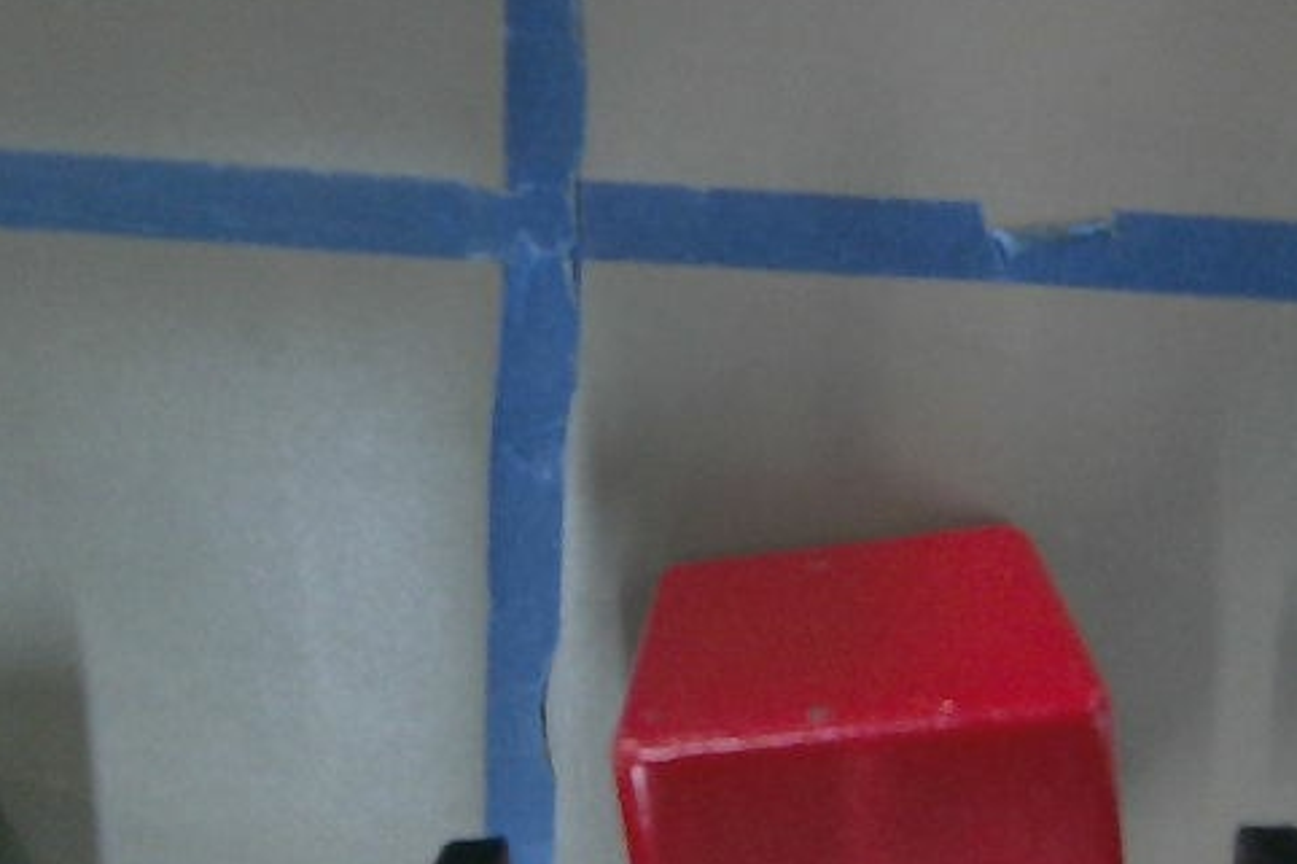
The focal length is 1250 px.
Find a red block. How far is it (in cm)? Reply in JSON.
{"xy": [865, 763], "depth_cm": 12.0}
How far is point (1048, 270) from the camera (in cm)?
15.6
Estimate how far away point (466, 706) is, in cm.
17.3
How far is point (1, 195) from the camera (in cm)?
15.7
